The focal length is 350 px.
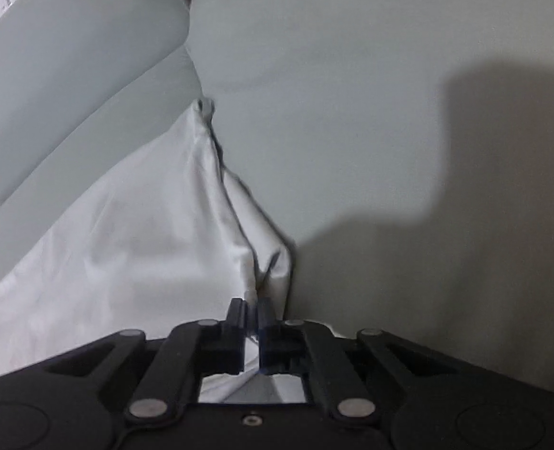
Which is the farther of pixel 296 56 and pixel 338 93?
pixel 296 56

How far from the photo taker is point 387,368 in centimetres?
7.2

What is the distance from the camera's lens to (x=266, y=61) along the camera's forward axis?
0.23 metres

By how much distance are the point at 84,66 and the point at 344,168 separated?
1.500ft

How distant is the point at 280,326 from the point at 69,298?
0.794ft

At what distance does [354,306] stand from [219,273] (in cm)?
9.1

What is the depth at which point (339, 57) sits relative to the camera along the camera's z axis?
183mm

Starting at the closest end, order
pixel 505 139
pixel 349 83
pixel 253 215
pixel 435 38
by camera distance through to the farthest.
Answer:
pixel 505 139 → pixel 435 38 → pixel 349 83 → pixel 253 215

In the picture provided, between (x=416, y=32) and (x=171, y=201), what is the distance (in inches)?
8.31

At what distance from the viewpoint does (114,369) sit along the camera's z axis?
6.7 centimetres

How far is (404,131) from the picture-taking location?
0.15 metres

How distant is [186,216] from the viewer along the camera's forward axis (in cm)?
25.4

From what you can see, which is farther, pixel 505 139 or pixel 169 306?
pixel 169 306

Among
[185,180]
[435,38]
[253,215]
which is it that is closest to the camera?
[435,38]

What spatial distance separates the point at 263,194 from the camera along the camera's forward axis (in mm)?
205

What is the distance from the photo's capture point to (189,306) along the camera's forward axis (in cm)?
20.4

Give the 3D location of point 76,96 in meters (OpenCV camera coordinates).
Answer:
(-0.301, -0.196, 0.448)

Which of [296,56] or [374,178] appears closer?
[374,178]

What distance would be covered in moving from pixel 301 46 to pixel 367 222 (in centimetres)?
12.7

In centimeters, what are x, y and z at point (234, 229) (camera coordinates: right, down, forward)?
(-2.5, 0.2, 21.3)

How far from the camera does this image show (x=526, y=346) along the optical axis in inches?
3.89

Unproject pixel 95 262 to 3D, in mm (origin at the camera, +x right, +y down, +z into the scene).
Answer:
(-154, 32, 271)

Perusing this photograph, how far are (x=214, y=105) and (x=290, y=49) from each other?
104 mm
